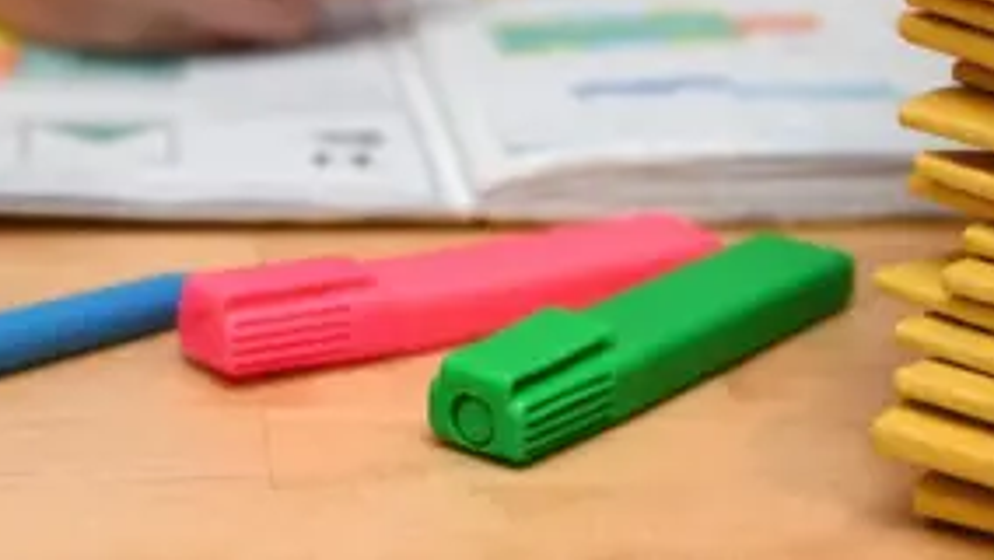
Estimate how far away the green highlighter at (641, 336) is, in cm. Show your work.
Edges: (437, 436), (845, 250)
Physical size: about 9.8 cm
Size in pixels = sqrt((845 - 437)^2 + (436 - 250)^2) = 448 px
Focal length: about 3890 px
Distance = focal length * physical size / size in pixels = 3890 * 9.8 / 448 = 85.1 cm
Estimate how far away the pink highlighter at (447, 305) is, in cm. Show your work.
Edges: (177, 316), (720, 248)
Physical size: about 12.4 cm
Size in pixels = sqrt((720 - 177)^2 + (316 - 248)^2) = 547 px
Distance = focal length * physical size / size in pixels = 3890 * 12.4 / 547 = 88.2 cm
